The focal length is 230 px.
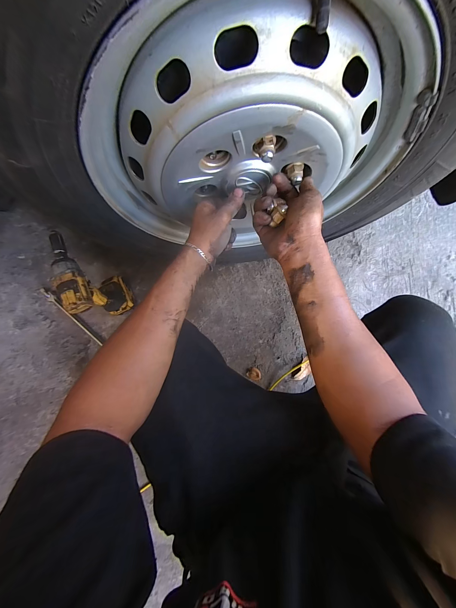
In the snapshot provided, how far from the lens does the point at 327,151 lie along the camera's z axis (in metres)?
0.288

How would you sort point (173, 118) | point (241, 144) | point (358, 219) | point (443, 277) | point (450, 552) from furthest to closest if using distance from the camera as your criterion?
point (443, 277) > point (358, 219) > point (241, 144) > point (173, 118) > point (450, 552)

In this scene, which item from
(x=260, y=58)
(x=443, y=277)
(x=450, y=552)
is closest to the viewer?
(x=450, y=552)

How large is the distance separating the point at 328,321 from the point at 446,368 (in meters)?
0.258

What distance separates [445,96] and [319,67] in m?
0.145

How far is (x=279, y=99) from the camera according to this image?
8.74 inches

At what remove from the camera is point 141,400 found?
25.6 cm

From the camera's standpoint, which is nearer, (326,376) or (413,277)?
(326,376)

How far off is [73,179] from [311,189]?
31.0 centimetres

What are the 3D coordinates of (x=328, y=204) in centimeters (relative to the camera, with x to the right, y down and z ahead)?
(20.2, -20.0, 46.0)

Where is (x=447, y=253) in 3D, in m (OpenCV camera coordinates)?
(0.698, -0.161, 0.725)

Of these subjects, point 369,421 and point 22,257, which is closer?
point 369,421

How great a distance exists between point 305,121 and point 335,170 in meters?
0.105

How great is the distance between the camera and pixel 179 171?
300mm

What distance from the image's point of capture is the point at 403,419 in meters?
0.246

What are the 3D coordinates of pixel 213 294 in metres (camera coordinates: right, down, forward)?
(-0.046, -0.031, 0.746)

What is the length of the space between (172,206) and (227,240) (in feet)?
0.402

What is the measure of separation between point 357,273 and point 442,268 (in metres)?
0.259

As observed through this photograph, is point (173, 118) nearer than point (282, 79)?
No

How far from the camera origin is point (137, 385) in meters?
0.249

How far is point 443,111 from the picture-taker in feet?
0.832

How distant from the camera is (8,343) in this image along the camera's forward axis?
713 millimetres

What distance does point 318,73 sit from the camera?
21.4 centimetres
